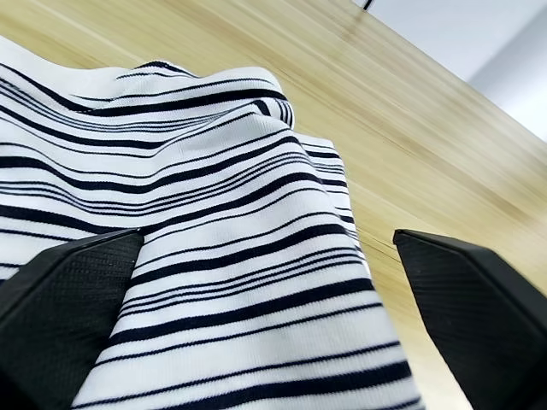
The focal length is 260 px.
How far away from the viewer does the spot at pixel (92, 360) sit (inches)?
approx. 2.7 in
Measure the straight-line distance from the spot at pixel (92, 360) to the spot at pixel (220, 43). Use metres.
approx. 0.226 m
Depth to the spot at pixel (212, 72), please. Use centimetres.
approx. 17.8 cm
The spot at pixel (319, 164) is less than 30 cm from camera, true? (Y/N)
Y
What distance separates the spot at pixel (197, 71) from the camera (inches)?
approx. 6.7 in
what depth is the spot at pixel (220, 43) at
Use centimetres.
approx. 20.7 cm
